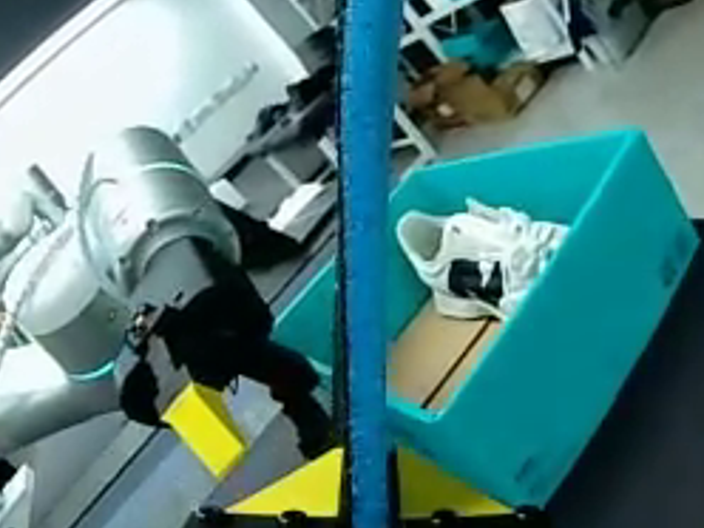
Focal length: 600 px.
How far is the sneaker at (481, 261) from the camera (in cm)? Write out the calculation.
Real size ≈ 11.9 cm
Edge pixels: (481, 205), (481, 316)
Size in pixels = 316 - 205 = 111 px
Distance from the camera = focal length * real size / size in pixels = 600 * 11.9 / 111 = 64.3 cm
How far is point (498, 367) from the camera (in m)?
0.382
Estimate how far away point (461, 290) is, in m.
0.634
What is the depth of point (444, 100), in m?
3.751
